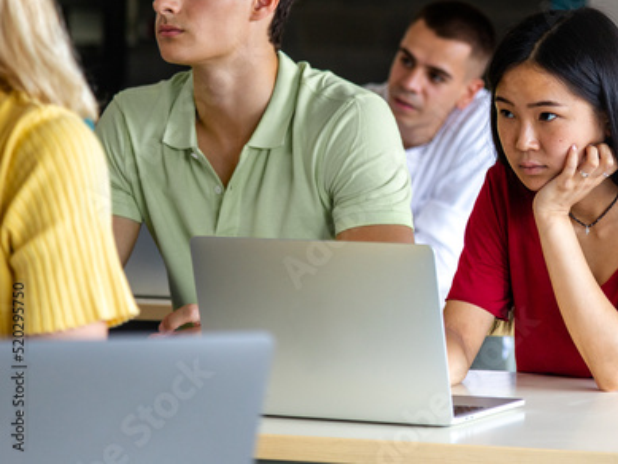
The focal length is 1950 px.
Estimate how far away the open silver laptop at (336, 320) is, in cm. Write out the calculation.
Edge pixels: (191, 241), (521, 403)
Actual size ≈ 41.6 cm
Apparent size = √((521 − 191)² + (403 − 241)²) = 368 px
Depth = focal length × actual size / apparent size = 1950 × 41.6 / 368 = 220.4 cm
